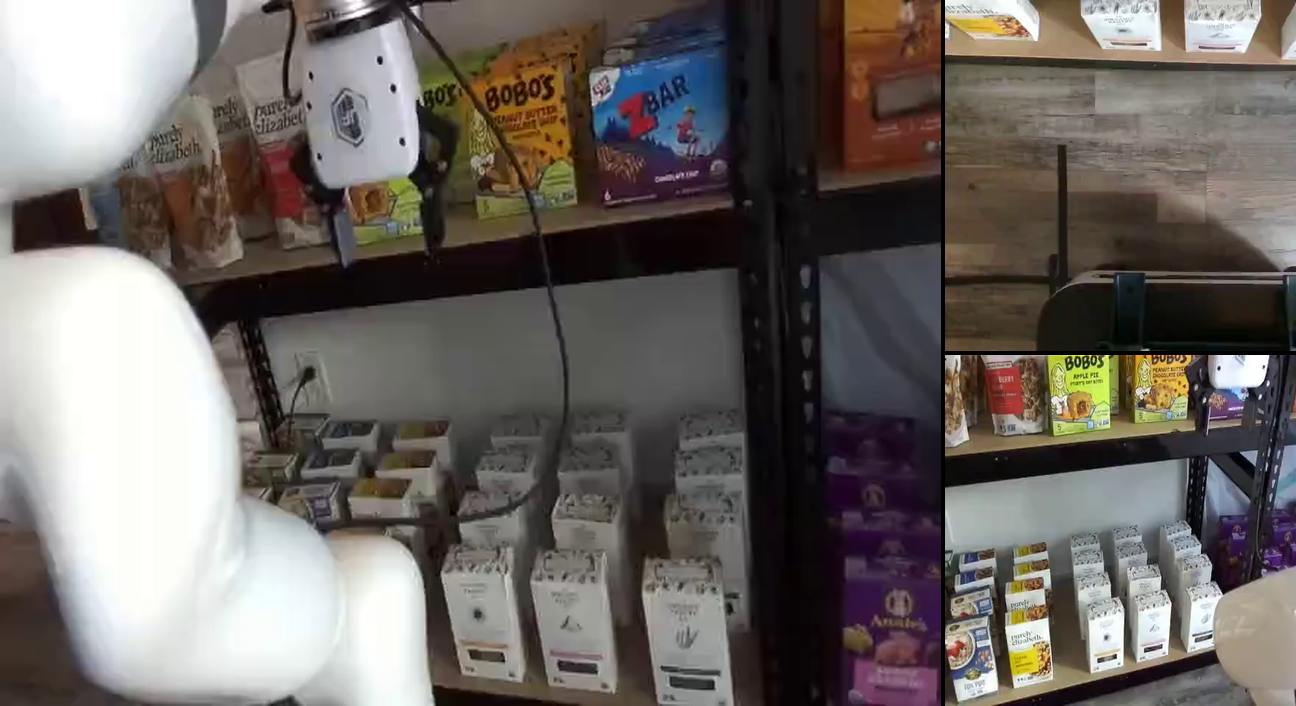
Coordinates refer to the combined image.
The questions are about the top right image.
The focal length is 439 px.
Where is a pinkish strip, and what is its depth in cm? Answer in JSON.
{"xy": [1221, 25], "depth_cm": 72.2}
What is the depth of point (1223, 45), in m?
0.835
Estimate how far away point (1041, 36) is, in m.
0.899
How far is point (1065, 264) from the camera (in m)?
0.967
